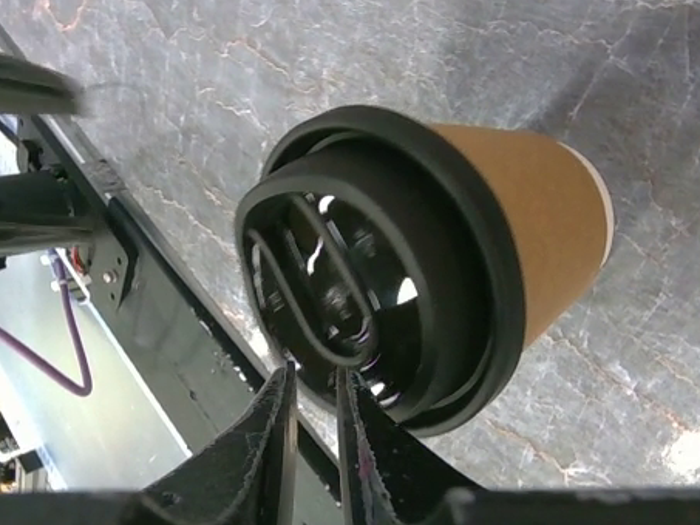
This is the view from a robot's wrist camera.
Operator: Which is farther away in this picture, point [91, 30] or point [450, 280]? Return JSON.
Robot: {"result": "point [91, 30]"}
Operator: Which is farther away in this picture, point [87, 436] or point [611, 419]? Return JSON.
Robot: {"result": "point [87, 436]"}
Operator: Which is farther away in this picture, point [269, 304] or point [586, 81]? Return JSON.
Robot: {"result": "point [586, 81]"}
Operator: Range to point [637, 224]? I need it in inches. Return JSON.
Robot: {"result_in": 8.0}
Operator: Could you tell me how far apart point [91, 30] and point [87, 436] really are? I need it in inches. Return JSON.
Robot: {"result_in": 16.5}
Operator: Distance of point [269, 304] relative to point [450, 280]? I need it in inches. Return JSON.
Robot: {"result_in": 2.4}
